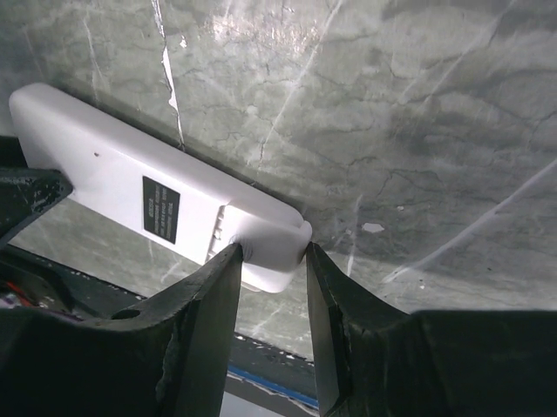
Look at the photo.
Report the depth value at the remote at pixel (147, 183).
Answer:
0.141 m
I want to know how far the surface at (86, 15) is from the camera.
Answer:
0.122 m
Tell me the distance from the viewpoint to the surface at (287, 297).
Answer:
0.192 m
Estimate the real-world distance between the surface at (213, 300) and the remote at pixel (147, 183).
Answer:
0.066 m
distance from the surface at (493, 250) to the surface at (287, 297)?
Answer:
0.107 m
What distance separates the surface at (34, 143) from the camera?
Answer:
0.151 m
Could you estimate how far the surface at (332, 401) is from the camera?
Answer:
0.075 m
The surface at (34, 143) to the surface at (86, 15), how far?
Answer:
0.063 m
